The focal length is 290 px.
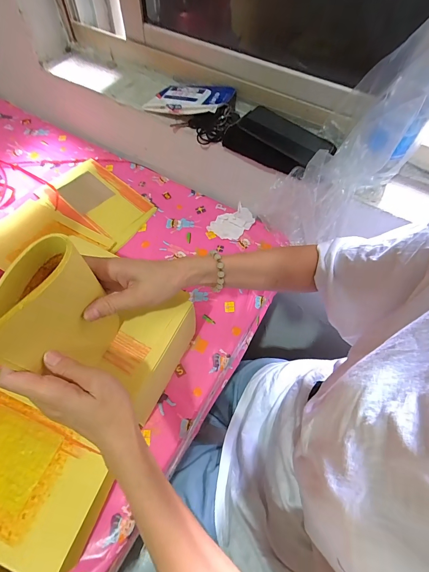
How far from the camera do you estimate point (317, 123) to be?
534 mm

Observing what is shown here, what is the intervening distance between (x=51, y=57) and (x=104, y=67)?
0.125 m

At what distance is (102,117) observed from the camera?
701 mm

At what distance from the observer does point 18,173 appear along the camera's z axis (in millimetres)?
685

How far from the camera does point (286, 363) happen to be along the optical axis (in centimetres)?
64.7

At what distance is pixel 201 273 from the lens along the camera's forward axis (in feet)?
1.138

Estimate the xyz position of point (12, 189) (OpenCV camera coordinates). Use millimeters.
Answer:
(-455, -217, 656)

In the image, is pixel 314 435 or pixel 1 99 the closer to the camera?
pixel 314 435

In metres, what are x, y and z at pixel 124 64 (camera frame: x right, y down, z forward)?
(-0.210, -0.516, 0.678)

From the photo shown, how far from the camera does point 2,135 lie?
2.445ft

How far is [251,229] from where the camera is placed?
0.615 meters

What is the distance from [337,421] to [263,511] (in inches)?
11.49

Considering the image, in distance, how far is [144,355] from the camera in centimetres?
36.3

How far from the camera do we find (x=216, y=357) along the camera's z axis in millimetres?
483

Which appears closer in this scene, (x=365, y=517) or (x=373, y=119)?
(x=365, y=517)

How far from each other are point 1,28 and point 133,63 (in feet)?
0.968

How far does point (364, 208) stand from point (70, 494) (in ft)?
1.937

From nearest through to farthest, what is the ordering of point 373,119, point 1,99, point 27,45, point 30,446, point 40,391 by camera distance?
point 40,391
point 30,446
point 373,119
point 27,45
point 1,99

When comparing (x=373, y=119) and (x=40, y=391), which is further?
(x=373, y=119)

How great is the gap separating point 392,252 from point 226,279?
0.186 meters

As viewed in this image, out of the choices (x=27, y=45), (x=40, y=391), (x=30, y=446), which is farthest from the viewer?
(x=27, y=45)

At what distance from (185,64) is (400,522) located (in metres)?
0.755

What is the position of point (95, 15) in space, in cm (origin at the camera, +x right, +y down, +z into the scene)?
(-29.8, -67.8, 72.9)
